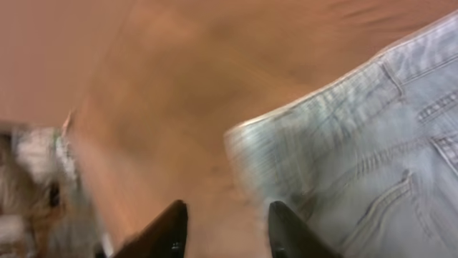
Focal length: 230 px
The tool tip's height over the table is 0.206 m.
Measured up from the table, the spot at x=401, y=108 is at 0.024 m.
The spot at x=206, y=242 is 0.000 m above the table.
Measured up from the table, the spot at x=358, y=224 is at 0.018 m.
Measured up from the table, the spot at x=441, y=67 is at 0.016 m.
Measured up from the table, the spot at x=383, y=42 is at 0.000 m.
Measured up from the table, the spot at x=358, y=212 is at 0.019 m.
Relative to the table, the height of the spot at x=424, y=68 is 0.019 m.
